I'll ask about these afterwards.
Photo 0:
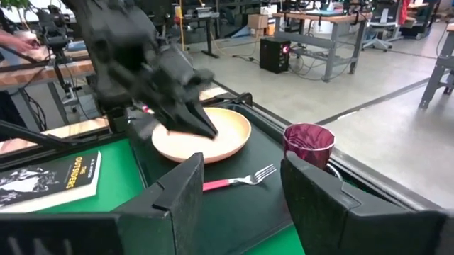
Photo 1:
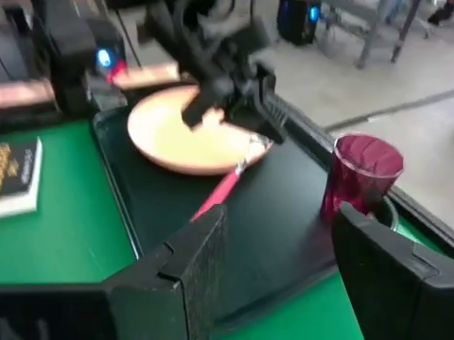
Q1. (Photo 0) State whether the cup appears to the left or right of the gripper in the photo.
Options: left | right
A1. right

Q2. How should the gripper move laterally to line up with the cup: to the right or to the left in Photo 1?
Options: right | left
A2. right

